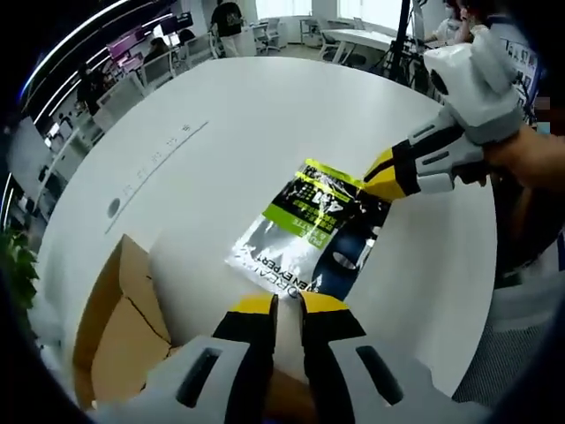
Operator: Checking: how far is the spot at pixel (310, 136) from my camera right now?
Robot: 10.3 in
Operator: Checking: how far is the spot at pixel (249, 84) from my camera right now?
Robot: 15.2 in
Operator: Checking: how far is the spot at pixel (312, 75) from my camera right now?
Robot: 15.4 in
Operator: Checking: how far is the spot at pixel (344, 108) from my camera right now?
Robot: 11.8 in
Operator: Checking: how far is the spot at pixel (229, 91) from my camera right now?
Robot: 14.8 in
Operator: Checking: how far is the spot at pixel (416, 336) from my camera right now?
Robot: 4.9 in
